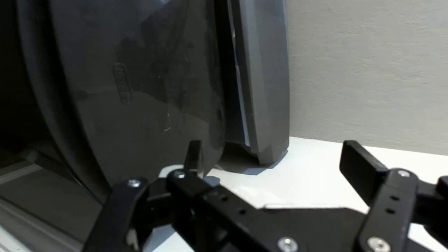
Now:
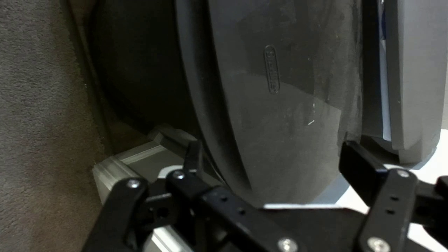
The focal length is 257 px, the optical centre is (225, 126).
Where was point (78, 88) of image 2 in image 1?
out of view
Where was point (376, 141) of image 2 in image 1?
[242, 147]
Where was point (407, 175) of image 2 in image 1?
on the gripper
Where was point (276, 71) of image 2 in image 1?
[127, 86]
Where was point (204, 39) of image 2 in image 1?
[50, 54]
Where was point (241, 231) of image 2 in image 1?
on the gripper
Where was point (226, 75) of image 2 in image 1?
[74, 87]
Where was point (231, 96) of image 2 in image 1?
[81, 105]
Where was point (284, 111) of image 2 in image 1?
[138, 119]
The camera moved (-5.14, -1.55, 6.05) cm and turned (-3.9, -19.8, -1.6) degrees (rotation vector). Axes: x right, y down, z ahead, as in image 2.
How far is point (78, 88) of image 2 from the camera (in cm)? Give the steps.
In image 1: out of view, so can't triangulate
Depth ≈ 65.2 cm
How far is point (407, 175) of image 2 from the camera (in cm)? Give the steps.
In image 1: it moves with the camera, so can't triangulate
Depth ≈ 11.5 cm
